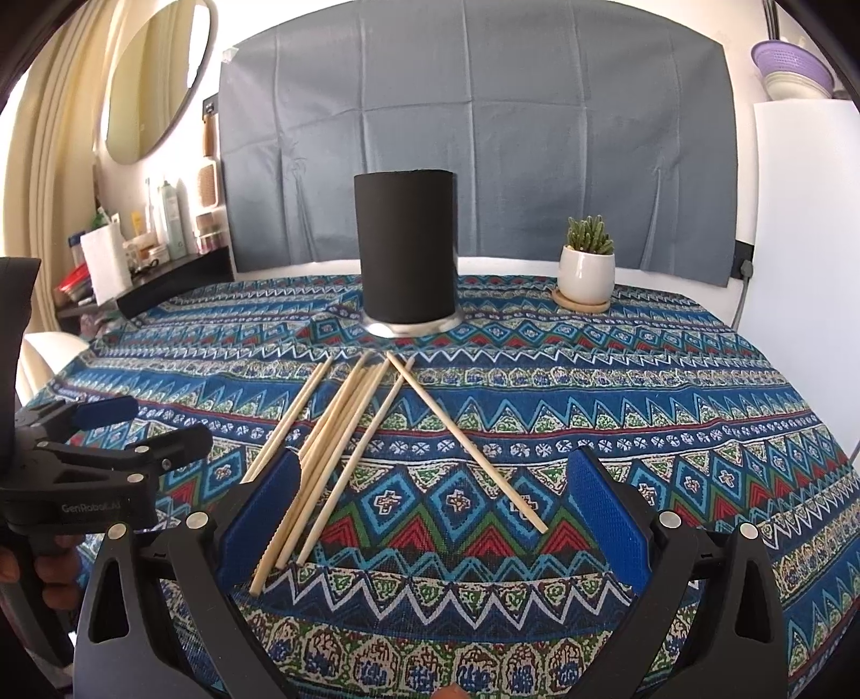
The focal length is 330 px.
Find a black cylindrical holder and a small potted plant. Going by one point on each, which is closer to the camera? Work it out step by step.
Black cylindrical holder: pixel (404, 212), depth ≈ 28.0 cm
Small potted plant: pixel (586, 265), depth ≈ 36.2 cm
Comparison: 28.0 < 36.2
Answer: black cylindrical holder
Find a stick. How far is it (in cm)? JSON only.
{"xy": [449, 423], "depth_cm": 20.6}
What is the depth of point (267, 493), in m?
0.08
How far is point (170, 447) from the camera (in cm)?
11.3
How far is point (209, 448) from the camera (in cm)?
14.1
